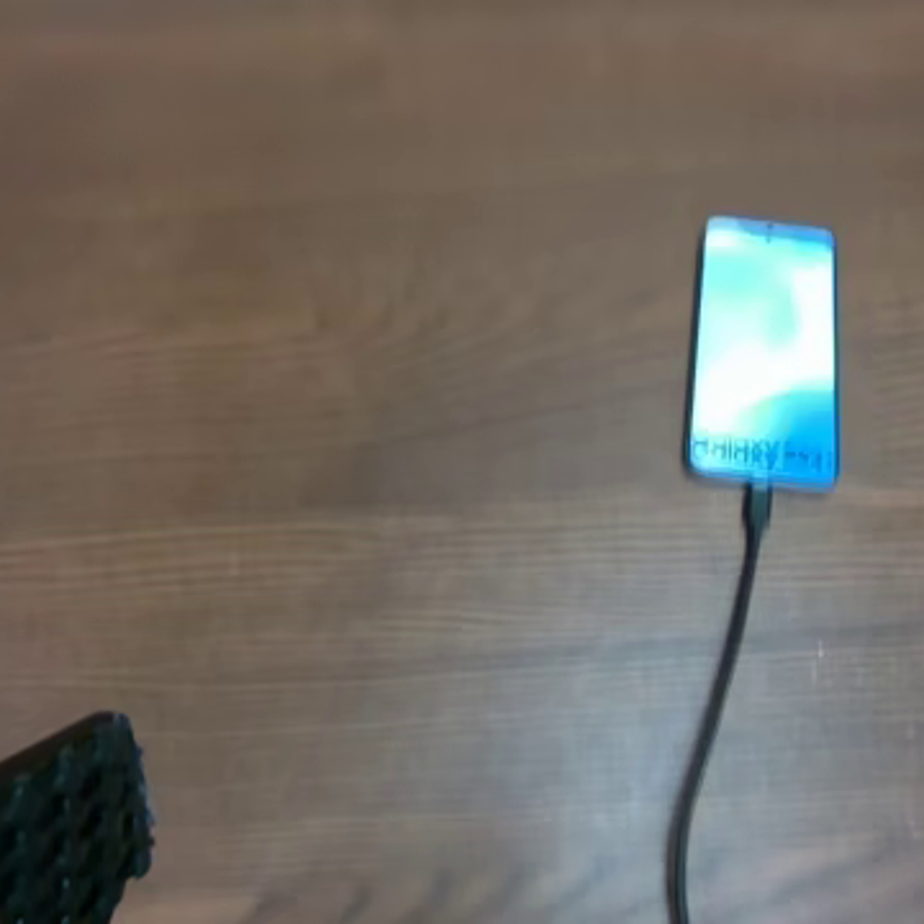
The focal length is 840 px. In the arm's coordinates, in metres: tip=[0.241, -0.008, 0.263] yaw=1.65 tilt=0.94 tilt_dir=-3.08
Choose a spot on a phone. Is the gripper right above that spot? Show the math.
Phone: pixel (763, 399)
Spot straight below the gripper: (521, 859)
Gap right in the image: about 0.117 m
Gap up in the image: about 0.214 m
Image right, in the arm's axes = (cos(yaw), sin(yaw)) = (cos(1.65), sin(1.65)) = (-0.079, 0.997)
Image up, in the arm's axes = (-sin(yaw), cos(yaw)) = (-0.997, -0.079)
Move = gap right * image right + gap up * image up = 0.117 * (-0.079, 0.997) + 0.214 * (-0.997, -0.079) = (-0.223, 0.100) m
Goal = tip + move = (0.241, -0.008) + (-0.223, 0.100) = (0.018, 0.092) m
Length of the move = sqrt((-0.223)^2 + 0.100^2) = 0.244 m
Lined up (within 0.02 m)? 0.244 >= 0.02, so no
